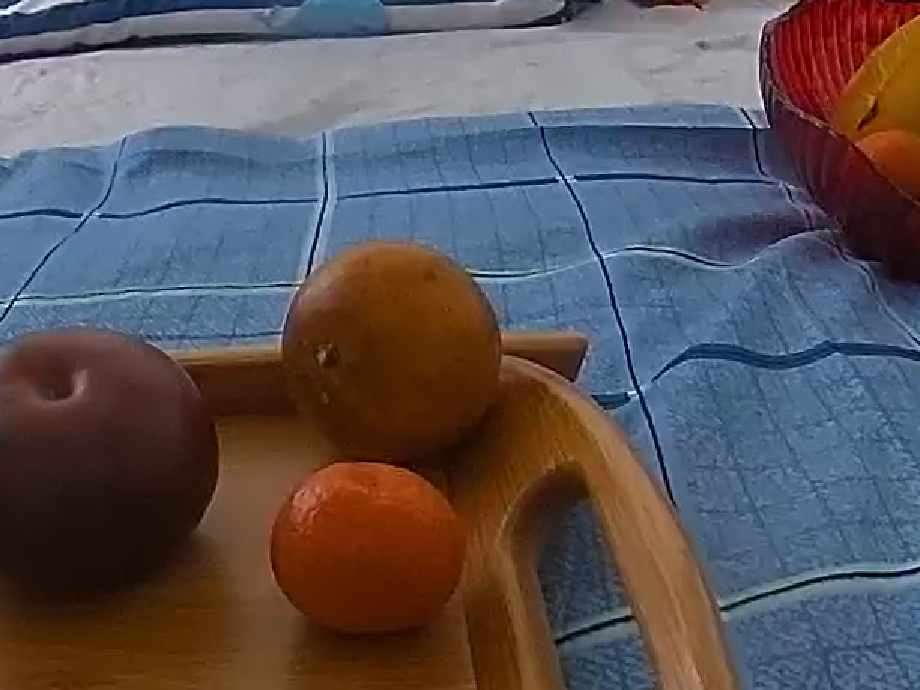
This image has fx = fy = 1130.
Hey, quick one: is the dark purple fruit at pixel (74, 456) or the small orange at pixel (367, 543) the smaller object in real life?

the small orange

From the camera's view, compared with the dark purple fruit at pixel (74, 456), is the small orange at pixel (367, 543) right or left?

right

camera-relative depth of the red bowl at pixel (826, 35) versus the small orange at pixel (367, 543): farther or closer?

farther

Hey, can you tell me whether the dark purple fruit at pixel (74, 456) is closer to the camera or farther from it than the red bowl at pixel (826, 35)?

closer

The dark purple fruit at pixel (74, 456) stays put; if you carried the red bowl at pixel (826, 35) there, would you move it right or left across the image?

left

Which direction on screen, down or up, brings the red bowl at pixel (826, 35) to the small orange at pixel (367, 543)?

down

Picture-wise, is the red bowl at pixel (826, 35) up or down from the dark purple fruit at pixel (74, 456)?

up

